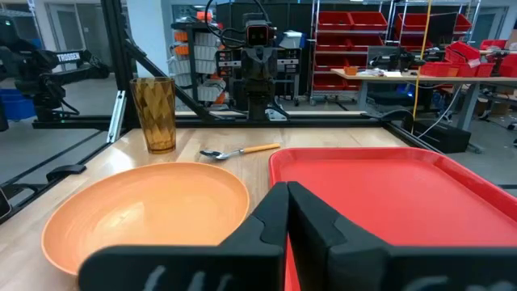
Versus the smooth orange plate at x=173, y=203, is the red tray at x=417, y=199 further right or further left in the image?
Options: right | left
right
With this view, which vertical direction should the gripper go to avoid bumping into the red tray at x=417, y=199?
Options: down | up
up
